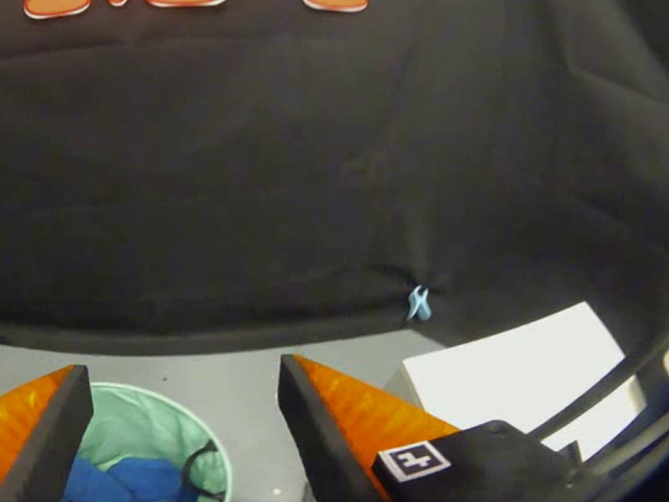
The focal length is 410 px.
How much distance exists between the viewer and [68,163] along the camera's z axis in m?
0.633

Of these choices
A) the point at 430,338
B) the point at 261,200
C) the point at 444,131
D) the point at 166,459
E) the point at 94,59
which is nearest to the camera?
the point at 94,59

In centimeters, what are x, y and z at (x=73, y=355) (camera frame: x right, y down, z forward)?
(-76.3, 40.4, 99.8)

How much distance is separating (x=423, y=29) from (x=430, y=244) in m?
0.736

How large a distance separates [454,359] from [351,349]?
724 millimetres

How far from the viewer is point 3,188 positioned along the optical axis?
602mm

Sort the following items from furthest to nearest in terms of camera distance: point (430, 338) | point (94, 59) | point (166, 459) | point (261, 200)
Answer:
1. point (430, 338)
2. point (261, 200)
3. point (166, 459)
4. point (94, 59)

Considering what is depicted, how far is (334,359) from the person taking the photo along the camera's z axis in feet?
4.145

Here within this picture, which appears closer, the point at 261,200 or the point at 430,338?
the point at 261,200

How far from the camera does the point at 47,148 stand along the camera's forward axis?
59.2cm

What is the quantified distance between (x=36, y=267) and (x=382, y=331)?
113.3cm

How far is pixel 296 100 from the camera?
0.773m

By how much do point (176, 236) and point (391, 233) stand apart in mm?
627

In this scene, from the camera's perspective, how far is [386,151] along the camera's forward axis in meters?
0.976

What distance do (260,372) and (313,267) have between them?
39.6 cm

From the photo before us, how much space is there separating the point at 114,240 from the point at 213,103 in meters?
0.429

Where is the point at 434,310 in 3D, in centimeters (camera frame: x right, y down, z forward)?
(39.3, 25.5, 146.3)

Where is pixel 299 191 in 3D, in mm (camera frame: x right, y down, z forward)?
(-81, -161, 938)

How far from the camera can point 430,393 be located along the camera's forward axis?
1.843ft

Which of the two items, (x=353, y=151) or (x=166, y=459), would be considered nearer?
(x=166, y=459)

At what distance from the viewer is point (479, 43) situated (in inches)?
35.71

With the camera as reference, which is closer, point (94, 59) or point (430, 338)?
point (94, 59)

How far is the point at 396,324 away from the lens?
142.9cm
